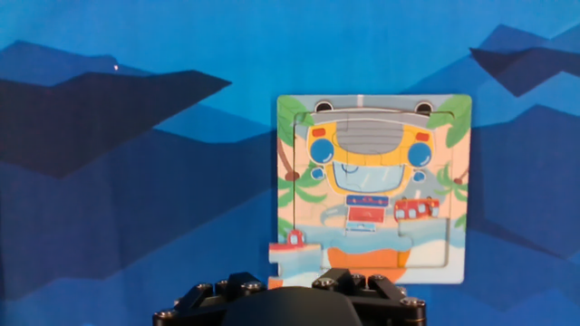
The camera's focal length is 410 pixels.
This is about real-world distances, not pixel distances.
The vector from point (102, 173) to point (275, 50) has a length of 161 mm.
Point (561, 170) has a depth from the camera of 326 mm.
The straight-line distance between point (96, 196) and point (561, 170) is 365 mm.
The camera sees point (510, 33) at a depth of 312 mm.
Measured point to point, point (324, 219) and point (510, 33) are 201 mm apart.
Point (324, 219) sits 320 mm from the camera.
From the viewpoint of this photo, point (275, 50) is 307 mm away.
